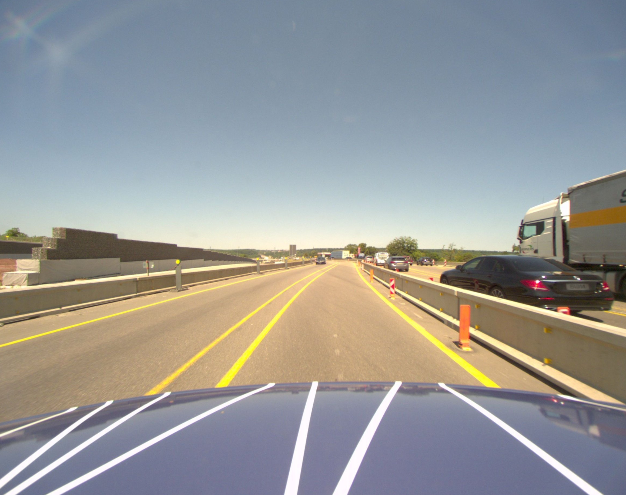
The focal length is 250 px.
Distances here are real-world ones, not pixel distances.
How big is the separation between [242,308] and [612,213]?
12.1 m

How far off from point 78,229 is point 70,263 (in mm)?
3673

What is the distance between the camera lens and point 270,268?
26.1m

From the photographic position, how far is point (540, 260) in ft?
34.9

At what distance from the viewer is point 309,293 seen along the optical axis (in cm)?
1063

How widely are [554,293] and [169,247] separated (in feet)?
174

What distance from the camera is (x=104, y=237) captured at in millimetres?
28951

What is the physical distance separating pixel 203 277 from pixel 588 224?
56.5 feet

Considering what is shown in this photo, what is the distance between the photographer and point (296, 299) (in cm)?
929

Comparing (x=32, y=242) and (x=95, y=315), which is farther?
(x=32, y=242)

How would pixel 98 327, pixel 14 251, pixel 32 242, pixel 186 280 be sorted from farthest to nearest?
pixel 32 242 → pixel 14 251 → pixel 186 280 → pixel 98 327

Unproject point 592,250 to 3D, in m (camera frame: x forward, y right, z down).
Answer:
(8.25, 9.45, 0.11)

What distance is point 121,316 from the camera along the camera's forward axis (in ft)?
23.5

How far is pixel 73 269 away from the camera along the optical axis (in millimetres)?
24053

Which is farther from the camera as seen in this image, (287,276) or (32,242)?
(32,242)

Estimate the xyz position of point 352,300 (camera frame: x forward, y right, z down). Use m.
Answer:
(8.88, 1.45, 1.95)

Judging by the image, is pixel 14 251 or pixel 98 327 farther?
pixel 14 251

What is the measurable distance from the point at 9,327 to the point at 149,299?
164 inches

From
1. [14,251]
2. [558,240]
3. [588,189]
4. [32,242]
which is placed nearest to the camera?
[588,189]

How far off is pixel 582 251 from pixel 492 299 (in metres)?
5.44

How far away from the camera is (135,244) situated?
35.4m

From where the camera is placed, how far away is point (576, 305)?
4.90 metres

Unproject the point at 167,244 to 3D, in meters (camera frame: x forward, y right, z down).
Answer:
(46.04, -27.17, -0.36)
